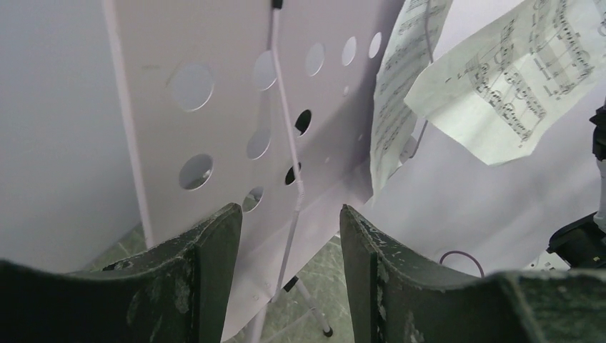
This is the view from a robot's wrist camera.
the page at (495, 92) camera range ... 0.22 m
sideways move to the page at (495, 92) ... Right: 0.14 m
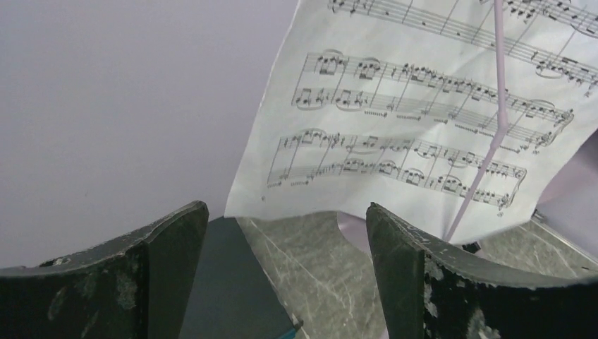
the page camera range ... 0.16 m
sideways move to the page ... Right: 0.05 m
